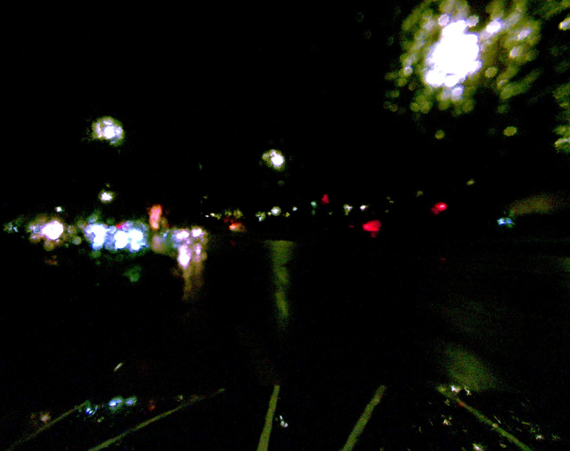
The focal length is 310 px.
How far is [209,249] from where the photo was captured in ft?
63.0

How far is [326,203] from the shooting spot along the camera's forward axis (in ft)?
71.0

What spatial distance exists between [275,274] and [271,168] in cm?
3603

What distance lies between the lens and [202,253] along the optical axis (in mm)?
17048

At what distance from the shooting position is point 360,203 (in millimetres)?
23803

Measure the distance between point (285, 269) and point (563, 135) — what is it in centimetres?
7830

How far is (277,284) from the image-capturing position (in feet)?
27.3

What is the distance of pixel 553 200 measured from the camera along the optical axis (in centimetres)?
7298

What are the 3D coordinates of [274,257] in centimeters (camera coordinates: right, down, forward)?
(-56, 148, 1465)

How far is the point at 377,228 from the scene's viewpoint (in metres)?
25.5

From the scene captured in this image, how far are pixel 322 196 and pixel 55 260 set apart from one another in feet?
51.3

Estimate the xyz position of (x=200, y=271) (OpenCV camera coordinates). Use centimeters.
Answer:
(-304, 165, 1109)

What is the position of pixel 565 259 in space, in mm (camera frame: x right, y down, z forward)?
(9254, 1127, 10628)

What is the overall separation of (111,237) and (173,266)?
61.4 ft

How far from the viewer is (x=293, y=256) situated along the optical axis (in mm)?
14033

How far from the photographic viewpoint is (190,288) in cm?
835
